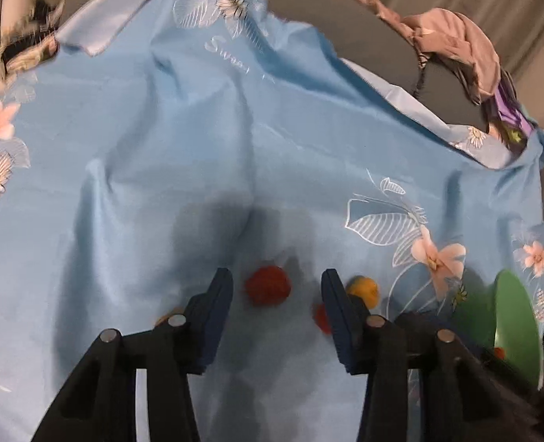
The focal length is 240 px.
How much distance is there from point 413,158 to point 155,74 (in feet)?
1.357

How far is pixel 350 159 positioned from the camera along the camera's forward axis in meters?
0.278

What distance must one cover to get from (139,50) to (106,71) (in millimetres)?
59

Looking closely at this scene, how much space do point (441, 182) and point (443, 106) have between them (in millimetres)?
197

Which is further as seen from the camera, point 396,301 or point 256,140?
point 256,140

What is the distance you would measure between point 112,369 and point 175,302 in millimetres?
86

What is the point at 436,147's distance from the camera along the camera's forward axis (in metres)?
0.413

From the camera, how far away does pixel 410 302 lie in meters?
0.178

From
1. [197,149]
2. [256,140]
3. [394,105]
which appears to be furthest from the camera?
[394,105]

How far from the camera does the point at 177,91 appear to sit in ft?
0.735

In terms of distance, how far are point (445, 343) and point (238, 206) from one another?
5.40 inches

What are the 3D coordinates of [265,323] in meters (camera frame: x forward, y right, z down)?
(0.151, -0.005, 0.068)

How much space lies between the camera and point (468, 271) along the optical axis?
0.259 m

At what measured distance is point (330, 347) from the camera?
155 mm

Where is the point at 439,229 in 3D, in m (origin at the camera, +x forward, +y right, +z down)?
(0.269, 0.227, 0.013)

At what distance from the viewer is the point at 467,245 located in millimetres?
294

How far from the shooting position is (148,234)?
13.3 cm

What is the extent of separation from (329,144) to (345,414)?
28.1 centimetres

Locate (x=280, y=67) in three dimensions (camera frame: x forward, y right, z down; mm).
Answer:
(327, 12, -243)

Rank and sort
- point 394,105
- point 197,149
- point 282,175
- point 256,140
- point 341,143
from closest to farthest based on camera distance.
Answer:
point 197,149
point 282,175
point 256,140
point 341,143
point 394,105

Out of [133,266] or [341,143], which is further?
[341,143]

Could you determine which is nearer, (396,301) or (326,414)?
(326,414)

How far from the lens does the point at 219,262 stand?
0.156 metres
